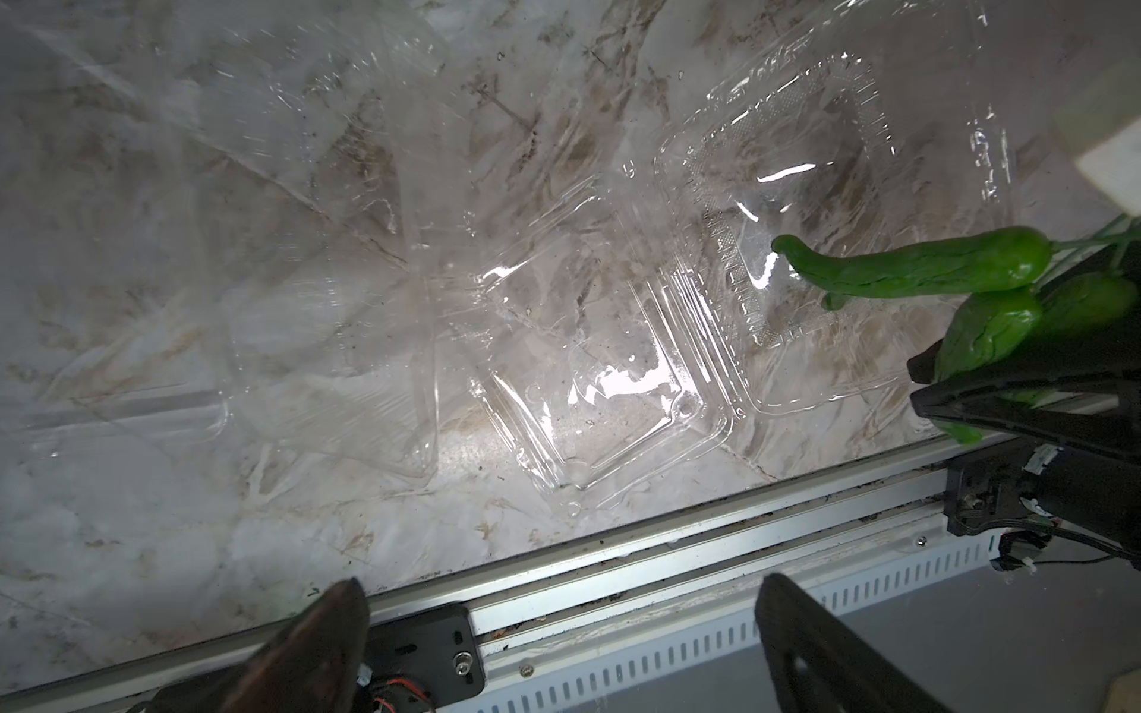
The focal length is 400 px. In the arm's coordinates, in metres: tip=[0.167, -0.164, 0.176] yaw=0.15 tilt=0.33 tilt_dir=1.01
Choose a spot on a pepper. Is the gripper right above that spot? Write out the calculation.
Pepper: at (996, 318)
Spot straight below the gripper: (506, 394)
Error right in the picture ≈ 0.173 m
Error up in the picture ≈ 0.055 m
Picture right, in the arm's axes = (cos(yaw), sin(yaw)) = (cos(0.15), sin(0.15)) = (0.989, 0.149)
Picture up, in the arm's axes = (-sin(yaw), cos(yaw)) = (-0.149, 0.989)
Move = error right × picture right + error up × picture up = 0.173 × (0.989, 0.149) + 0.055 × (-0.149, 0.989) = (0.163, 0.080) m
New position = tip + move = (0.167, -0.164) + (0.163, 0.080) = (0.330, -0.084) m
Length of the move = √(0.163² + 0.080²) = 0.182 m
Lined up (within 0.02 m)? 0.182 ≥ 0.02, so no
